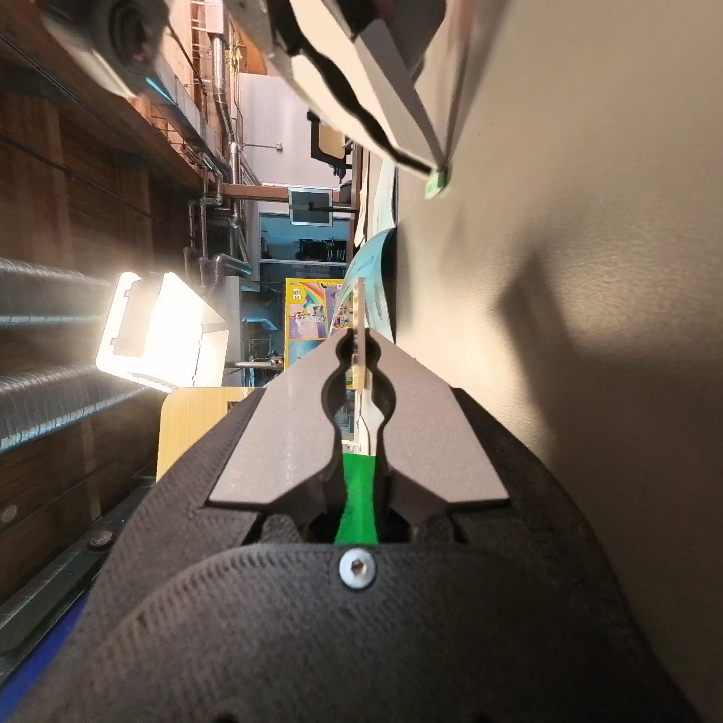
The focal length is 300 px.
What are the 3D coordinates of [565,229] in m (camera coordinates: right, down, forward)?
(0.052, -0.034, 0.078)

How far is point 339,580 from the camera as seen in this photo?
0.160 feet

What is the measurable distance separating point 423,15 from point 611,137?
13.8 centimetres

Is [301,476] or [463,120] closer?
[301,476]

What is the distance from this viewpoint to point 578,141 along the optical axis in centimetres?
7.4

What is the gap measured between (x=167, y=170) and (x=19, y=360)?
288.3 centimetres

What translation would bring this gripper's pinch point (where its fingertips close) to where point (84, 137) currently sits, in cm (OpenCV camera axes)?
(-288.2, -231.8, 300.4)

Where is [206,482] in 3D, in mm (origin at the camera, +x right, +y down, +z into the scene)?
(-34, 27, 68)

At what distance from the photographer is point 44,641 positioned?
3.632ft

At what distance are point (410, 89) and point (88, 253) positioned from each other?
4.313 metres

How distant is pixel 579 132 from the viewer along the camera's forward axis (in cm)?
7.3

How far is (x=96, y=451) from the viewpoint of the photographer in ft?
10.297

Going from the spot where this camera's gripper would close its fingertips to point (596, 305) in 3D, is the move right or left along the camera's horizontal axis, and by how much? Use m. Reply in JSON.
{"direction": "right", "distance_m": 0.052}

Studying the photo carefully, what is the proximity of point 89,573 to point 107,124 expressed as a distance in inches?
155.92

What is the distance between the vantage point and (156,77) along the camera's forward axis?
9.736 ft

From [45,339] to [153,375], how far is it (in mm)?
3077

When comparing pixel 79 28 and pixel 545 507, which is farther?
pixel 79 28

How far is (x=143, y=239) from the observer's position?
149.28 inches

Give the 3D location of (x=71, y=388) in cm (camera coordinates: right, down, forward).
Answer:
(-217.7, 20.5, 227.6)

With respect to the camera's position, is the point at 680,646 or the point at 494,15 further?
the point at 494,15

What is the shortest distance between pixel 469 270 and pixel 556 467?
8.7cm

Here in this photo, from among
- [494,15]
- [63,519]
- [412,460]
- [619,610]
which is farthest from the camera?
[63,519]

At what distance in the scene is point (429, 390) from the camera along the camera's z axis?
0.312ft

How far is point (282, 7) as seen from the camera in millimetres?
151

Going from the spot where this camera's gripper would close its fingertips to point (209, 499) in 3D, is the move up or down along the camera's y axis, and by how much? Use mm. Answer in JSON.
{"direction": "down", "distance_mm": 44}

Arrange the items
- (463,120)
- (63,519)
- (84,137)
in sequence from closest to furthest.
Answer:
1. (463,120)
2. (63,519)
3. (84,137)

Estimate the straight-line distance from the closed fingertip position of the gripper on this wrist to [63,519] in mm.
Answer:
4072
